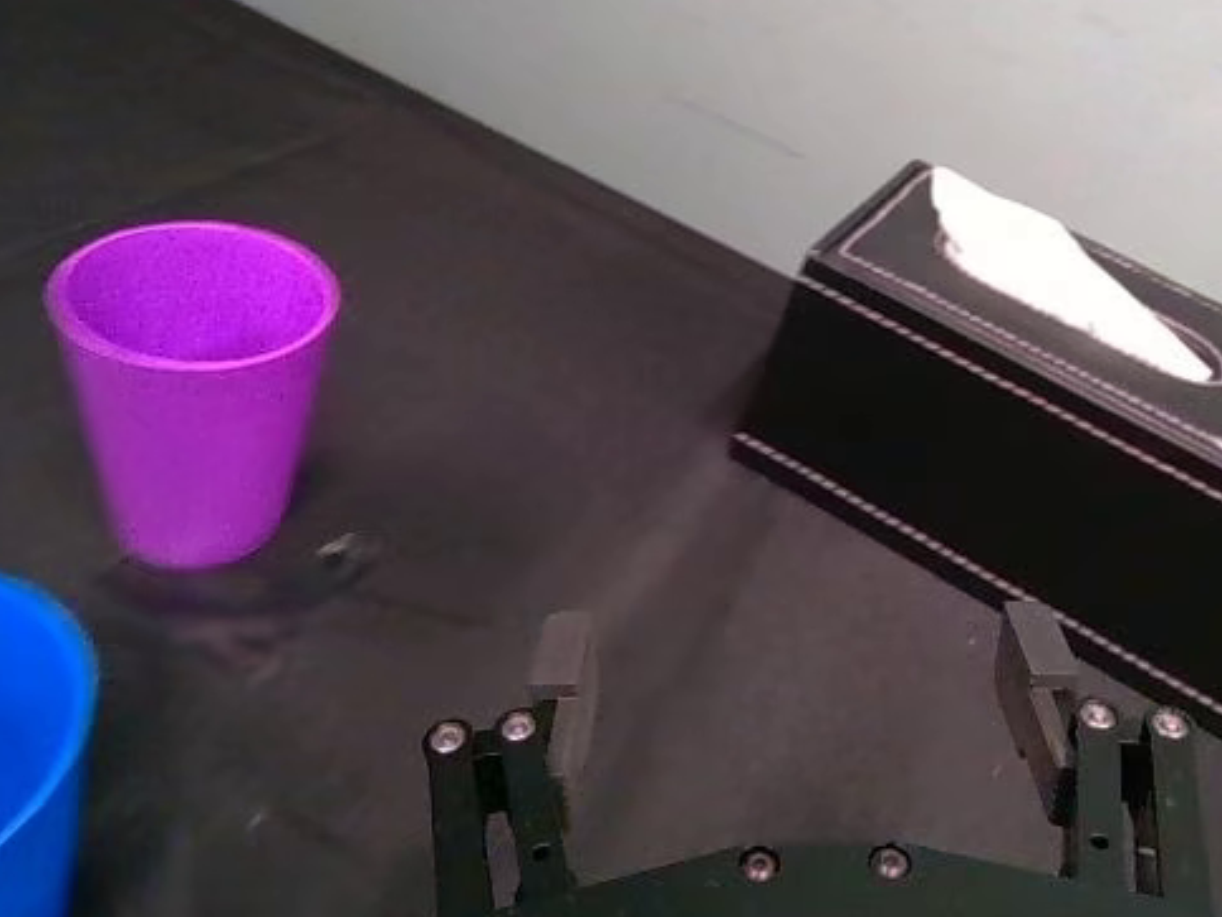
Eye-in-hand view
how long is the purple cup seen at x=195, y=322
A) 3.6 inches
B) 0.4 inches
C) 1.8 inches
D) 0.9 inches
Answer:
A
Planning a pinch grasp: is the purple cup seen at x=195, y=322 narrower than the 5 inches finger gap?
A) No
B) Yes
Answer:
B
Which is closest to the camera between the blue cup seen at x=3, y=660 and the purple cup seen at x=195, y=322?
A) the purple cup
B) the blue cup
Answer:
B
